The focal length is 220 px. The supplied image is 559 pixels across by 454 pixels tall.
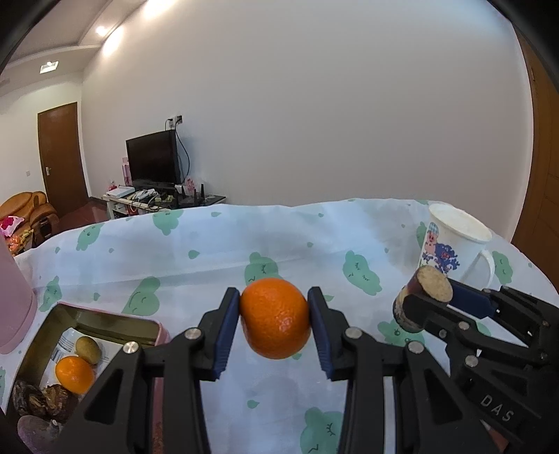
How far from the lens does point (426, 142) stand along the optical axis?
82.2cm

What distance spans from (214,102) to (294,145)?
665 millimetres

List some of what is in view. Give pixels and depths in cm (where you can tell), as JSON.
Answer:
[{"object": "pink container", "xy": [14, 307]}, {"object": "kiwi", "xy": [88, 349]}, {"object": "pink-rimmed metal tin", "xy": [140, 327], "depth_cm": 13.5}, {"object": "cloud-print tablecloth", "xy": [217, 251], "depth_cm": 24.8}]

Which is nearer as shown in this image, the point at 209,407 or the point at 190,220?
the point at 209,407

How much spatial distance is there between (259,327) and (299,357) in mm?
90

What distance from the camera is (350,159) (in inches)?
41.55

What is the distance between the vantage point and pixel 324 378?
0.141 metres

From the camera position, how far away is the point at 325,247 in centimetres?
26.4

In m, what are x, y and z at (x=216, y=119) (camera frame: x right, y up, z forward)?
(-0.392, 0.822, 1.264)

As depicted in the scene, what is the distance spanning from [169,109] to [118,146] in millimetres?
1094

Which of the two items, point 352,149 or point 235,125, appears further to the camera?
point 235,125

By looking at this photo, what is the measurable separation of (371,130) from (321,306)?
114.1 cm

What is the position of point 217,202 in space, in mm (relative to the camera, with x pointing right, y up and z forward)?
(-390, 251, 1426)

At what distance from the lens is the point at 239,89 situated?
1.107 meters

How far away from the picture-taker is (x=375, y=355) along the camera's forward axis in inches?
2.45

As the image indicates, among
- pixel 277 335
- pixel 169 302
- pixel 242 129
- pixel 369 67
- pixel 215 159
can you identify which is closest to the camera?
pixel 277 335

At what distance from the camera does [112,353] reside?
136mm

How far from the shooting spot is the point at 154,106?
4.663ft
